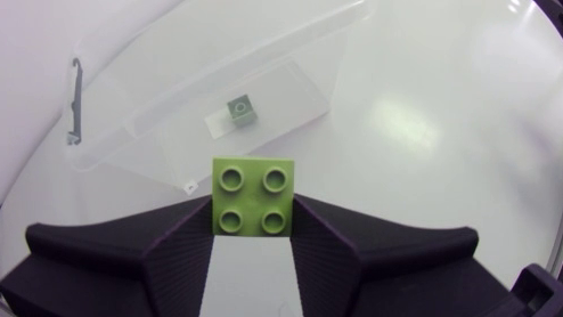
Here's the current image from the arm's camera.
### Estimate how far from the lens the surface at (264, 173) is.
~10.1 cm

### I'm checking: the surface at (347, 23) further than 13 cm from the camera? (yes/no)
yes

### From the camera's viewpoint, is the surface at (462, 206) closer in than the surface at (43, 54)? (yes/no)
yes

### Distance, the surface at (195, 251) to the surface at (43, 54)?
~52.8 cm

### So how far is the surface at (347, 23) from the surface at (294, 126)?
~16.9 cm

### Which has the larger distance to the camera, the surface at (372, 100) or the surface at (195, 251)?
the surface at (372, 100)

